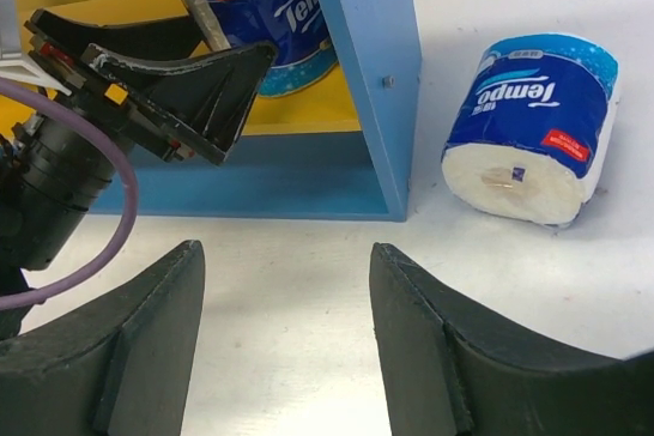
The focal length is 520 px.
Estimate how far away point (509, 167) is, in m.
0.36
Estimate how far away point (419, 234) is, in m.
0.44
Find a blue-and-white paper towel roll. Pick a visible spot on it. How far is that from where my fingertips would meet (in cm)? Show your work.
Where the fingertips would meet: at (284, 251), depth ≈ 14.9 cm
Blue-and-white paper towel roll: at (533, 122), depth ≈ 34.6 cm
Ahead = object depth - fingertip depth = 34.6 - 14.9 = 19.7 cm
Right of the fingertips ≈ 16.2 cm
Down from the fingertips ≈ -6.1 cm
Total distance = sqrt(ahead^2 + right^2 + down^2) = sqrt(19.7^2 + 16.2^2 + (-6.1)^2) = 26.2 cm
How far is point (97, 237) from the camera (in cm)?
55.5
